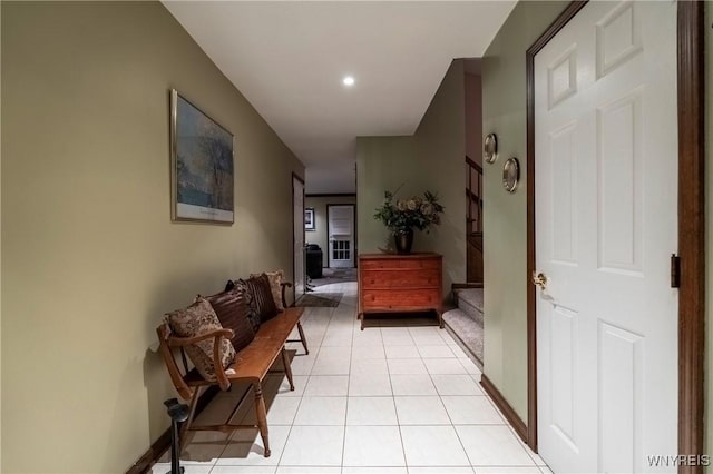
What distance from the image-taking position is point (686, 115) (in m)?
0.85

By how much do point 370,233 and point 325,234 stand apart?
615 centimetres

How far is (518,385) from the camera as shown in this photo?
182 centimetres

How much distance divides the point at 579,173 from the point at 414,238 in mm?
3428

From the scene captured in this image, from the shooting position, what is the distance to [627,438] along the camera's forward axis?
3.56ft

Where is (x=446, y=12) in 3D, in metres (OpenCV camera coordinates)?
(0.54, -1.35, 1.88)

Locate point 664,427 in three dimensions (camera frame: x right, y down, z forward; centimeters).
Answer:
(93, 58, 94)

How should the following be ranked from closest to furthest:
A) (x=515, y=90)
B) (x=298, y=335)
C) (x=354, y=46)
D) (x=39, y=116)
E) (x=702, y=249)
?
(x=702, y=249) < (x=39, y=116) < (x=515, y=90) < (x=354, y=46) < (x=298, y=335)

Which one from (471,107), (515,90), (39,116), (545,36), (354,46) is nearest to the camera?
(39,116)

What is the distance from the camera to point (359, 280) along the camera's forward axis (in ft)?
13.0

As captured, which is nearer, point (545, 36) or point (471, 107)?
point (545, 36)

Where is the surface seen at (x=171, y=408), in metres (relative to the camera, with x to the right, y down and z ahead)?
(-0.86, 0.80, 1.45)

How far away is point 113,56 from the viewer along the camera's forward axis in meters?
1.41

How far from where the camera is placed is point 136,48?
61.4 inches

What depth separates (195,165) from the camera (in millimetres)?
2078

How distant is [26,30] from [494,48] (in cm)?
238

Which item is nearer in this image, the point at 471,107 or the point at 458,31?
the point at 458,31

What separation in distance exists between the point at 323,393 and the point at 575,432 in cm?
158

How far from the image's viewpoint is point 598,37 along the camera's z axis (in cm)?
118

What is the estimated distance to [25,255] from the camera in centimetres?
104

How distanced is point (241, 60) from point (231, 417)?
2.49 meters

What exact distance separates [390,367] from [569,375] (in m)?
1.61

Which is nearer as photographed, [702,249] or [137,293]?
[702,249]
